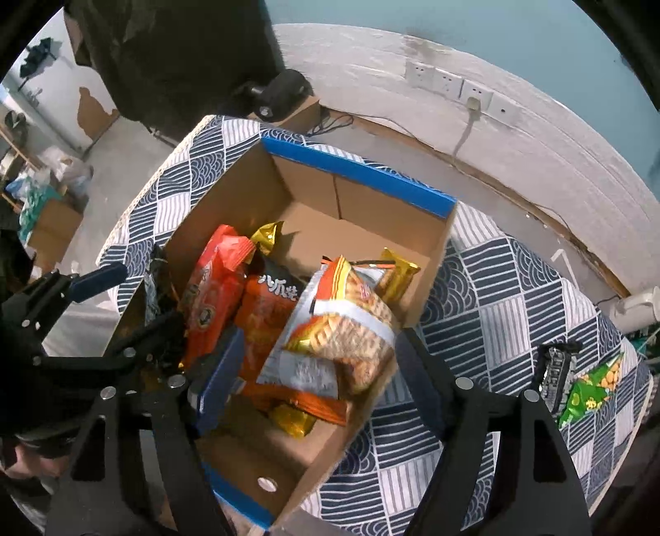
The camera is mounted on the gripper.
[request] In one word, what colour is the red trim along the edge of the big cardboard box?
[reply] Blue
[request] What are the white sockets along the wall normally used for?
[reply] They are used to plug in electrical devices and supply them with power.
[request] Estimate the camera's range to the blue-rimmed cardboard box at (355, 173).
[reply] 0.232m
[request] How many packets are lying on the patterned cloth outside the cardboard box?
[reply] There are two packets lying on the cloth outside the box.
